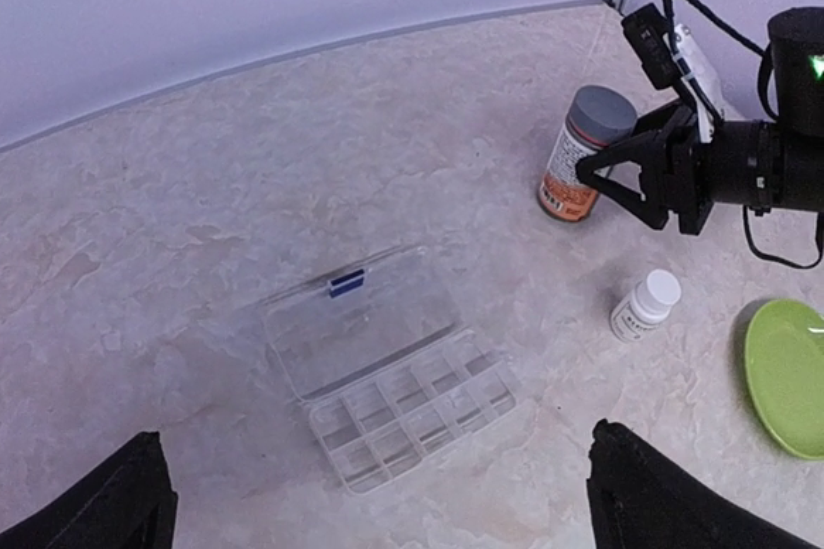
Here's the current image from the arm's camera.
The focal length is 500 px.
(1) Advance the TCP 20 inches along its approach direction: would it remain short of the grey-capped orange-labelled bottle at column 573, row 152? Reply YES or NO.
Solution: NO.
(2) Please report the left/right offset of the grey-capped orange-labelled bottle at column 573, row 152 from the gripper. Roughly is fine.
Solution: Right by 6 inches.
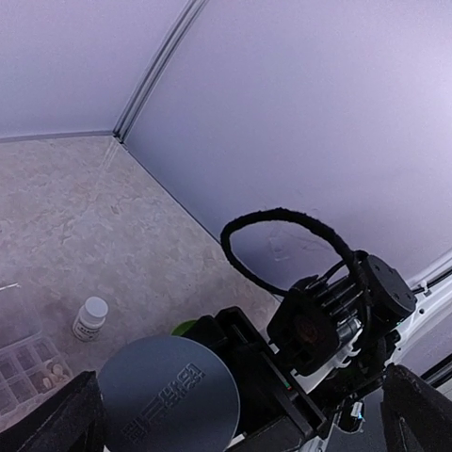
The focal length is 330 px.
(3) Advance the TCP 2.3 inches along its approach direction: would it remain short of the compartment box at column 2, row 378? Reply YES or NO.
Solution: YES.
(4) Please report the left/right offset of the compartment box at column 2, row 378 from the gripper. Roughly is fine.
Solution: Left by 10 inches.
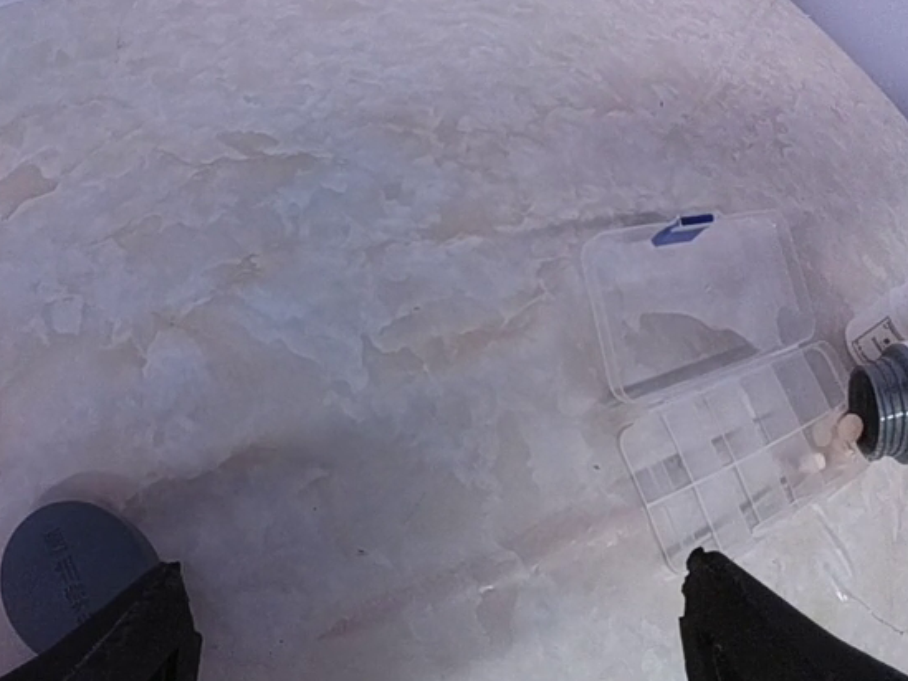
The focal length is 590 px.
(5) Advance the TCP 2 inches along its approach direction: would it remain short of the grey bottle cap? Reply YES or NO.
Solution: NO.
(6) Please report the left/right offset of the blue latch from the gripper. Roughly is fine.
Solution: Right by 4 inches.
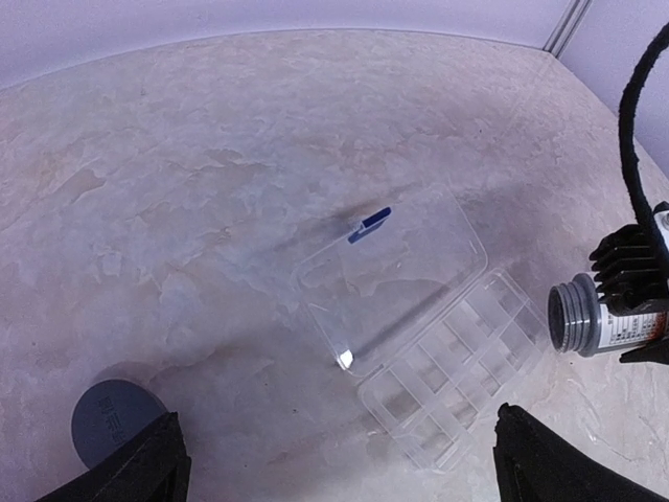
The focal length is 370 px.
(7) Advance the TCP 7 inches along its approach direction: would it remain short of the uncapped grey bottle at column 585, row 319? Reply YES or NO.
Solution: NO.
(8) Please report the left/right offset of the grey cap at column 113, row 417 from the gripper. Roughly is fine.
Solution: Left by 4 inches.
